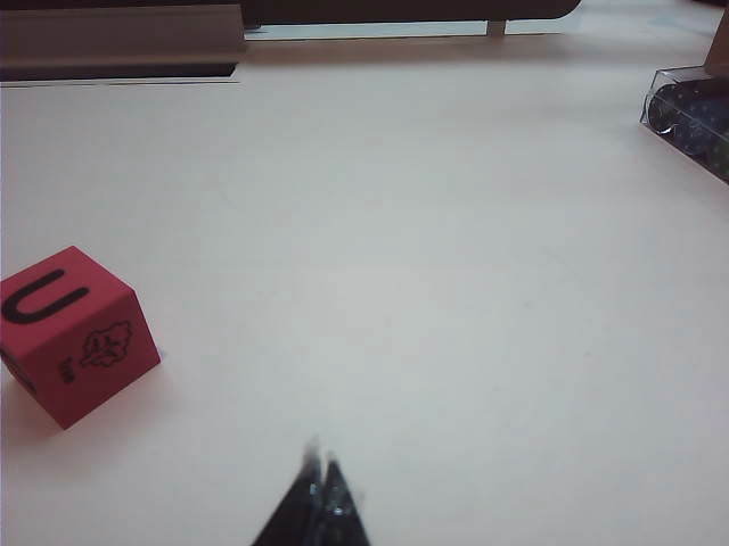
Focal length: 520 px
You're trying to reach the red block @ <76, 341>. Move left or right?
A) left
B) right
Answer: A) left
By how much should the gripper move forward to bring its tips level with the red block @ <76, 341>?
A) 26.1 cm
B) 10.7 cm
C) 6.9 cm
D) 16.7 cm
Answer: B) 10.7 cm
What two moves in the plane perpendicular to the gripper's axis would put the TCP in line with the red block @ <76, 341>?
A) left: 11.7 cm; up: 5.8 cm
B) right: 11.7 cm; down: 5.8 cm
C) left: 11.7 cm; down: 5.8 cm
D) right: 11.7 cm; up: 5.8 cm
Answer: C) left: 11.7 cm; down: 5.8 cm
